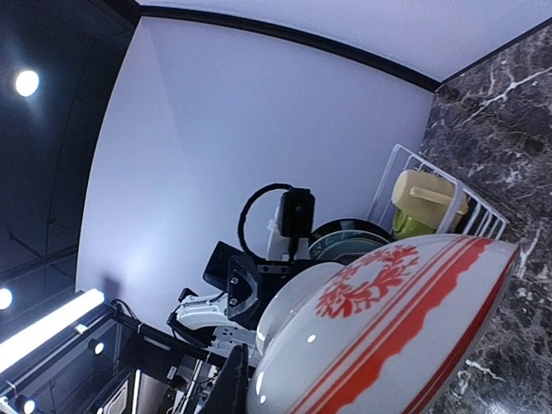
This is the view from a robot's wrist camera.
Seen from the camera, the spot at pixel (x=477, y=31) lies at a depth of 38.5 cm.
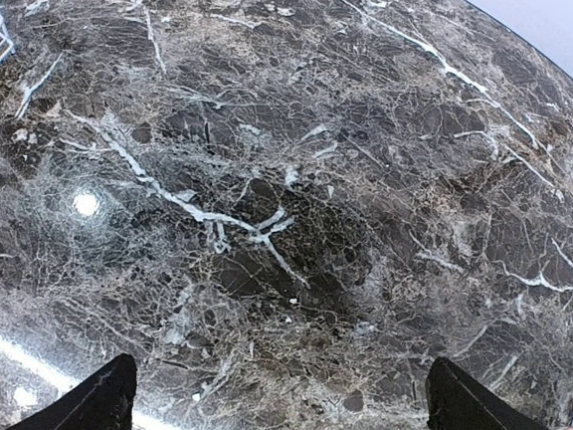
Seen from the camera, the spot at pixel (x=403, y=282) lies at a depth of 24.1 cm.
